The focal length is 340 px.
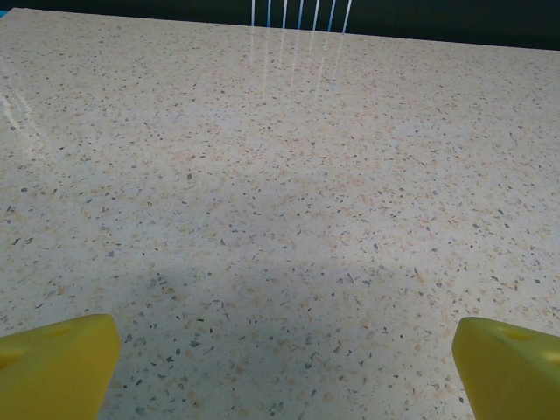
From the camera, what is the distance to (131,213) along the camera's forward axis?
0.20 meters

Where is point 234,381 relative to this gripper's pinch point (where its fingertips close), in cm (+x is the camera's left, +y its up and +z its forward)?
(2.1, -4.2, 5.6)

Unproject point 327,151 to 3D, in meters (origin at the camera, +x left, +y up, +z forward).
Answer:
(-0.036, 0.043, 0.255)

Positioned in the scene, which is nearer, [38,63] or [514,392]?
[514,392]

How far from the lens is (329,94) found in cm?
30.7

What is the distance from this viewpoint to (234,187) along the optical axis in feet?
0.73

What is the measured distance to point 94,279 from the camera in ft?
0.57

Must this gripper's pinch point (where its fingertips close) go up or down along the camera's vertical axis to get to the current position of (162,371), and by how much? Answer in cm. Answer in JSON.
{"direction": "down", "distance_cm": 3.7}

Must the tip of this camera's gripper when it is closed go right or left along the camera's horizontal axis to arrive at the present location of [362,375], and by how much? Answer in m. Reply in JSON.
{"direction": "right", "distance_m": 0.037}

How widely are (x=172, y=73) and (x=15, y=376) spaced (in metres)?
0.29

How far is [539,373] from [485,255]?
0.16 meters

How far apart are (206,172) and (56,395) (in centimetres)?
17.2

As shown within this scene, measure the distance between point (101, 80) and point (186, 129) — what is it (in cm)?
10.3

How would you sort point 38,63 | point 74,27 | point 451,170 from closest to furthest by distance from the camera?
point 451,170 → point 38,63 → point 74,27

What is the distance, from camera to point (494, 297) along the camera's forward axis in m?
0.19

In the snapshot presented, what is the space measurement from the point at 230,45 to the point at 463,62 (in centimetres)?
25.6

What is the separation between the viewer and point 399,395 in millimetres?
151

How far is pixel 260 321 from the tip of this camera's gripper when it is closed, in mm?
78

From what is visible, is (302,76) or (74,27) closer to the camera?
(302,76)

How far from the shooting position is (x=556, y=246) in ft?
0.71

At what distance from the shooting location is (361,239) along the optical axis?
205 millimetres

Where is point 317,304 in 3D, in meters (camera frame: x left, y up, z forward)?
(-0.019, -0.049, 0.176)

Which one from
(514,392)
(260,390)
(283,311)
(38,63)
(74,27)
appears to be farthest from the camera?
(74,27)

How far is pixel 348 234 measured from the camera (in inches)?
8.13

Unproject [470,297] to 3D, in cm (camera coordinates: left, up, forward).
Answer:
(-10.5, -4.9, 18.6)

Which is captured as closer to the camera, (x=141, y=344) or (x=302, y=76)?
(x=141, y=344)
